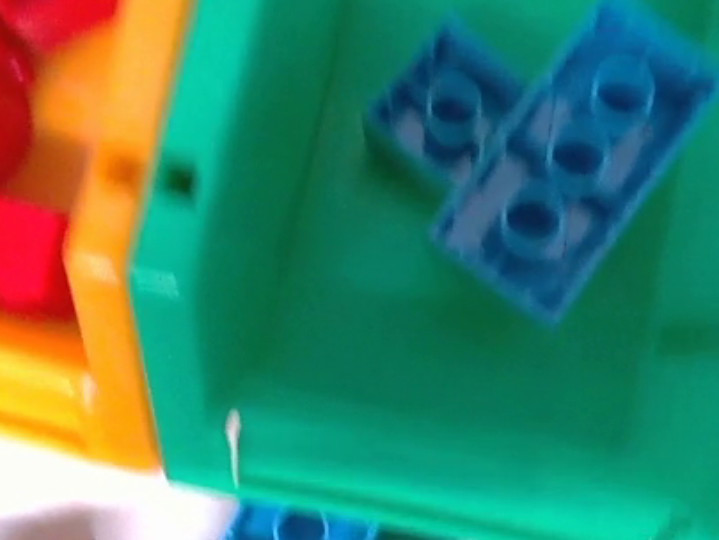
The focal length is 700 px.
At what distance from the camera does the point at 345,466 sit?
0.14 meters

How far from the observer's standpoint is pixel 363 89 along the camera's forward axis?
0.19 m

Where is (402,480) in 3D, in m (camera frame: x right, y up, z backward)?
(0.009, -0.044, -0.143)

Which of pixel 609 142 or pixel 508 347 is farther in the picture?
pixel 508 347

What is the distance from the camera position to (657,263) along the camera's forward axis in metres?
0.18

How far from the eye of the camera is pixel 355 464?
0.465 ft

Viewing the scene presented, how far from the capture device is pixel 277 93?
0.14 m

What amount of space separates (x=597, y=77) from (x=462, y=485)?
89 mm

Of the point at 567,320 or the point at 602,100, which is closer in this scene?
the point at 602,100

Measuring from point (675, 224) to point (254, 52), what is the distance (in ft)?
0.40

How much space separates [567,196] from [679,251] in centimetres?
5.6

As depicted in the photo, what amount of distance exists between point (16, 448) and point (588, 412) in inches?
5.96

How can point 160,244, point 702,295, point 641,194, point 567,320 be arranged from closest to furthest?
1. point 160,244
2. point 641,194
3. point 702,295
4. point 567,320

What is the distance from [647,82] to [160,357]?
4.31 inches

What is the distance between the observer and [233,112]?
0.12 metres

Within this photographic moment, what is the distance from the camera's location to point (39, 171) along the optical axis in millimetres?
193

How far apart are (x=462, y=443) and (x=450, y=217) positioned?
0.153 feet

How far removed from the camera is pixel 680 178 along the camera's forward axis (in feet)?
0.61

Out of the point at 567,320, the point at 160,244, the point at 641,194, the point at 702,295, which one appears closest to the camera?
the point at 160,244

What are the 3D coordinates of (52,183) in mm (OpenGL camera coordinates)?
(-81, 22, -192)

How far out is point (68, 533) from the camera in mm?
184

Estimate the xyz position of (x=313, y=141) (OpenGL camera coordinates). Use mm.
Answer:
(-12, 34, -188)
